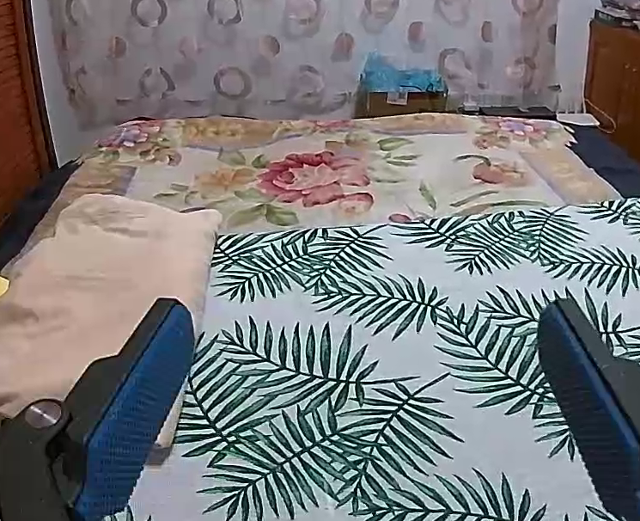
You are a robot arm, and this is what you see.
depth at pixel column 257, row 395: 32.8cm
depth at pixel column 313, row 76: 197.7cm
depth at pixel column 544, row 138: 133.7cm
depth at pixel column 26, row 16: 99.7cm
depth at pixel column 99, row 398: 8.4cm
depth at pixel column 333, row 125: 141.4cm
